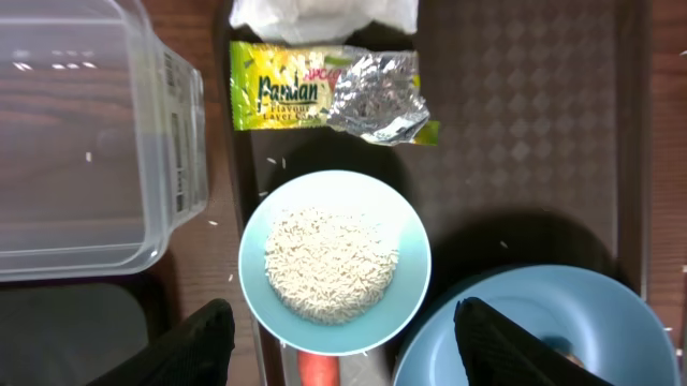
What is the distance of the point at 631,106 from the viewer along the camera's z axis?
257 millimetres

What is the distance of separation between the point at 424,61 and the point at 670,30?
0.184 metres

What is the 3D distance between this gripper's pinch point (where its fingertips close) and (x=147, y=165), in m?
0.126

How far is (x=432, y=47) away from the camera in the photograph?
248 millimetres

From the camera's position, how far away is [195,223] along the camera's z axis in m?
0.257

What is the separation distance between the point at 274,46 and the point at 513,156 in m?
0.188

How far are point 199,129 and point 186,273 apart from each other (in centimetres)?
11.0

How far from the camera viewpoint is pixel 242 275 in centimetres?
21.2

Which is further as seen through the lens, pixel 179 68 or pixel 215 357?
pixel 179 68

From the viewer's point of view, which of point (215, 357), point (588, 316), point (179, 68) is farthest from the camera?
point (588, 316)

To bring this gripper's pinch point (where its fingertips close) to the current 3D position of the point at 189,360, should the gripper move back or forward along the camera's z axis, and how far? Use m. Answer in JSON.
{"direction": "back", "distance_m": 0.025}

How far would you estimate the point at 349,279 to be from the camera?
0.249 metres

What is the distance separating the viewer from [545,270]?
0.226 metres

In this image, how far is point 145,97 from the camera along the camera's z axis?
15.8cm

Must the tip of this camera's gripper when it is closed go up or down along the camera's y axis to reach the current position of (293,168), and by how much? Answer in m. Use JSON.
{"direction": "up", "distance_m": 0.052}

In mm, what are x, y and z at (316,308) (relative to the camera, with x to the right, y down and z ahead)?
(-21, 80, 244)

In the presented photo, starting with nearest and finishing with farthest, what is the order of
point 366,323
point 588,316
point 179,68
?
point 179,68
point 366,323
point 588,316

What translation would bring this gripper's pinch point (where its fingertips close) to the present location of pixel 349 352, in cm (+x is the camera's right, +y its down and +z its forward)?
(0.3, 6.8, 12.7)

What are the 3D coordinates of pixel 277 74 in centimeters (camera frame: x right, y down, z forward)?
(-4.6, -8.0, 23.3)

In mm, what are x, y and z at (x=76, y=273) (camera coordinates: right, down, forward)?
(-132, 39, 169)

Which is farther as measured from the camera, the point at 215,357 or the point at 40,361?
the point at 40,361

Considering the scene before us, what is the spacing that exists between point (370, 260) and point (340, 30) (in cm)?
15.8

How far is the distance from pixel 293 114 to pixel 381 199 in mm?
86

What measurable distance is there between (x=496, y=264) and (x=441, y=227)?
5.3 centimetres

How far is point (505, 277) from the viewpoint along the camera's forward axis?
21.8 cm

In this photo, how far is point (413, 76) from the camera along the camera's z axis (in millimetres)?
236
